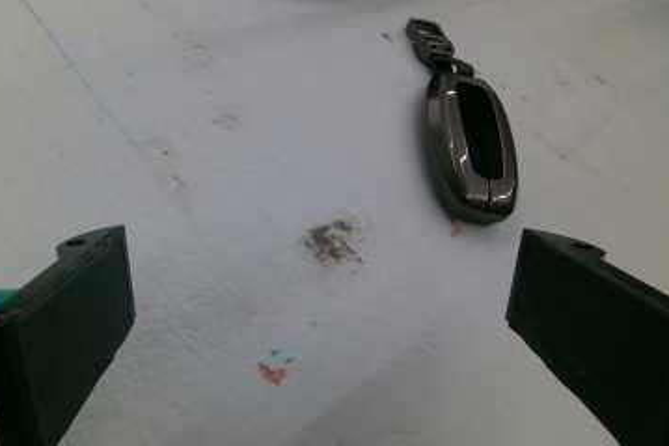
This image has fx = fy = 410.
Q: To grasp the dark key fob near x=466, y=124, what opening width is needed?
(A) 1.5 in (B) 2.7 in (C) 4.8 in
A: (A) 1.5 in
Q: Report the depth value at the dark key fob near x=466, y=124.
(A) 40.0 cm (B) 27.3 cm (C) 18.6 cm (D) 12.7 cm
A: (C) 18.6 cm
